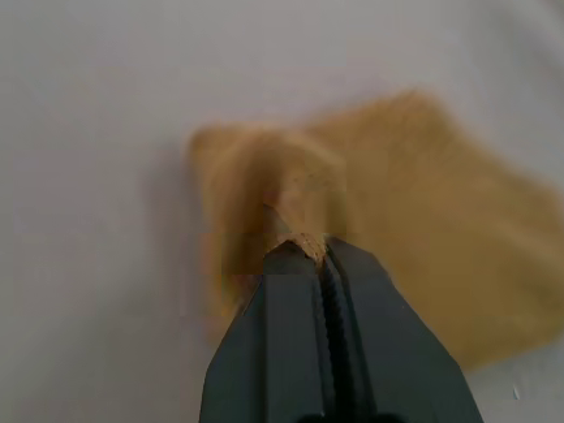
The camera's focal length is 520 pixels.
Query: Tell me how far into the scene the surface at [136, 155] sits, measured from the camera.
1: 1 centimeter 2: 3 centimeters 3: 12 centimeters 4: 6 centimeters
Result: 3: 12 centimeters
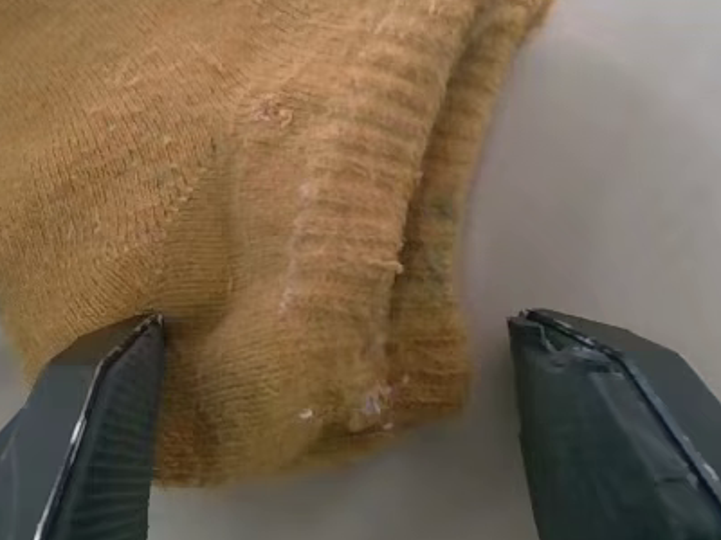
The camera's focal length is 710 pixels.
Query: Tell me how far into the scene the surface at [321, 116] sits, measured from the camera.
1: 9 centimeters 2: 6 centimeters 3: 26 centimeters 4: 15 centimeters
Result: 1: 9 centimeters
